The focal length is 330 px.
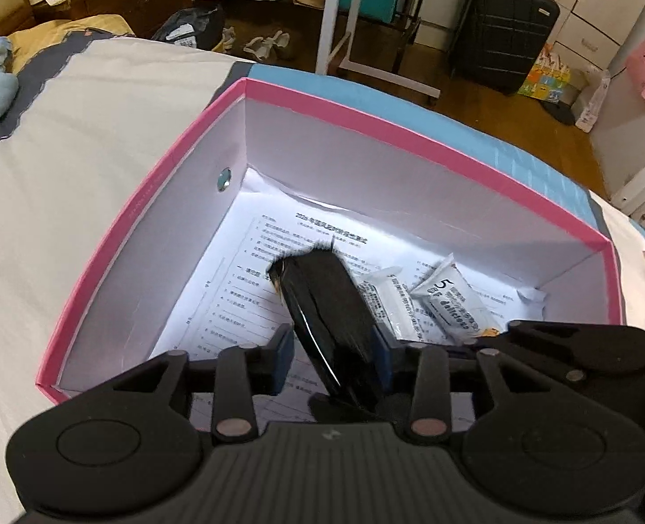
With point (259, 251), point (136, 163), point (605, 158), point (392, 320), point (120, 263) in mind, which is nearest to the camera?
point (120, 263)

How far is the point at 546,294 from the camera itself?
24.0 centimetres

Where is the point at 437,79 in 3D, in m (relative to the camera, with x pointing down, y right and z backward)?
(-0.737, 0.463, -1.144)

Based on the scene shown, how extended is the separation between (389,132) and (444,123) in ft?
0.723

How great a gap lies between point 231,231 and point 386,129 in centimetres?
13.9

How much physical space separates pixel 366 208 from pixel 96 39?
59.7cm

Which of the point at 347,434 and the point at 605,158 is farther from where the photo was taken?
the point at 605,158

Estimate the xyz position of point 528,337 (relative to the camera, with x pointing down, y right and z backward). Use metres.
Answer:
(0.038, 0.102, -0.141)

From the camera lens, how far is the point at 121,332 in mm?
152

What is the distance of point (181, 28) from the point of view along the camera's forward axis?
64.0cm

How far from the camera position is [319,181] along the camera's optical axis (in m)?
0.242

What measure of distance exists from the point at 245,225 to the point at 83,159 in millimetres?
217

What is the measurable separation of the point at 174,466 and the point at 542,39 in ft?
4.963

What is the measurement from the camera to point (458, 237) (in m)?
0.239

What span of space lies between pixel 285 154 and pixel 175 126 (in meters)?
0.171

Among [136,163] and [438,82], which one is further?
[438,82]

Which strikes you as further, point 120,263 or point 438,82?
point 438,82

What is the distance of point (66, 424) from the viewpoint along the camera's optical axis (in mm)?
51

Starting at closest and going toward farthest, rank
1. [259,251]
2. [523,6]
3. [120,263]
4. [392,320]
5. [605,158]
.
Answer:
[120,263] → [392,320] → [259,251] → [523,6] → [605,158]

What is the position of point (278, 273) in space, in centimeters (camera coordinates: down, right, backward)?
(0.5, -2.0, -15.1)

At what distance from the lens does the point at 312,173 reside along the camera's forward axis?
23.7cm

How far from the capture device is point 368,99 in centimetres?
35.4

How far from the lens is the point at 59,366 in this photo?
104mm
